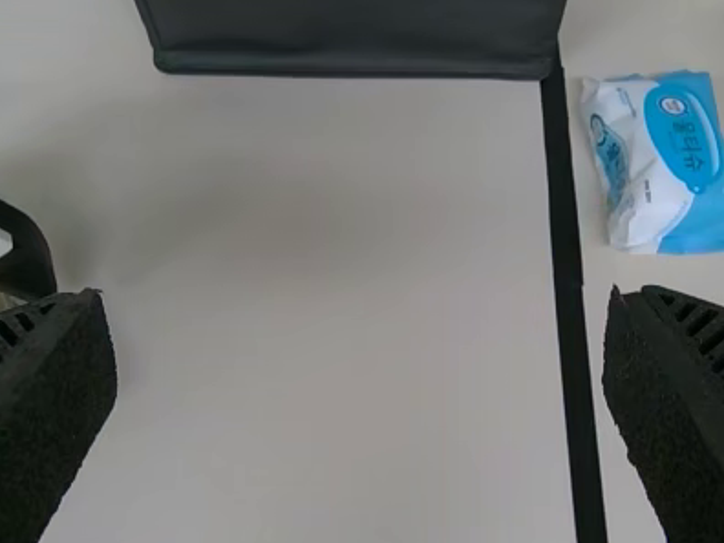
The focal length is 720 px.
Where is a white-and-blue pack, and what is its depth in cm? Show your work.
Position in the image: (668, 170)
Edge pixels: (651, 77), (687, 252)
Span in pixels = √((687 - 651)² + (252 - 77)²) = 179 px
Actual span ≈ 12.0 cm
Depth = focal length × actual span / span in pixels = 720 × 12.0 / 179 = 48.3 cm
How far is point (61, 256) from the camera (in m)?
0.474
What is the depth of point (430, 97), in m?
0.533
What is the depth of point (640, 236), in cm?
44.7
